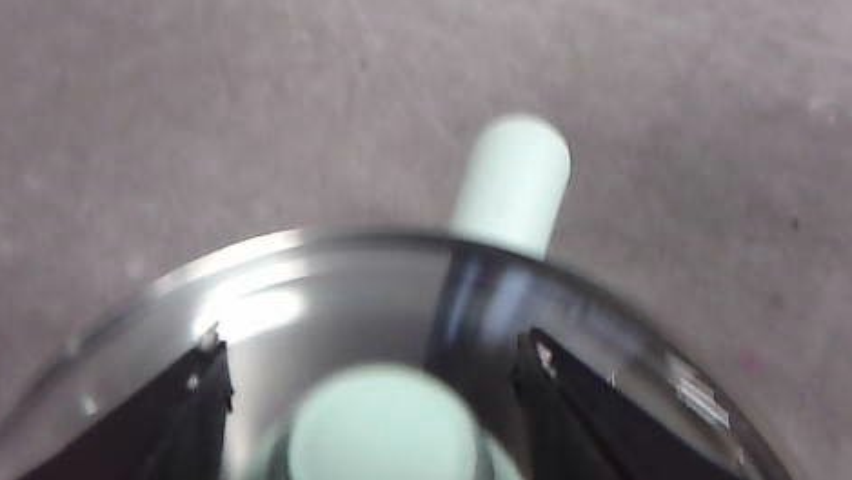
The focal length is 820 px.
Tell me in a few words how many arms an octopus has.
Eight arms

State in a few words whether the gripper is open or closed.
It is open.

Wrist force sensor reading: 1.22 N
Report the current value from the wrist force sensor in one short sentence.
The wrist force sensor reads 1.22 N.

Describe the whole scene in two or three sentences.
A shiny, reflective round lid with a pale mint-green knob fills the lower part of the view, with a dark gripper jaw on either side of the knob. A matching pale green handle sticks out beyond the rim. Everything rests on a dull grey-brown surface, and the picture is somewhat blurry.

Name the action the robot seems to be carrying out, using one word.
Grasping

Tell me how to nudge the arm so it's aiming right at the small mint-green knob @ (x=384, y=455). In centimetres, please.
0.0 centimeters to the right, 0.6 centimeters down.

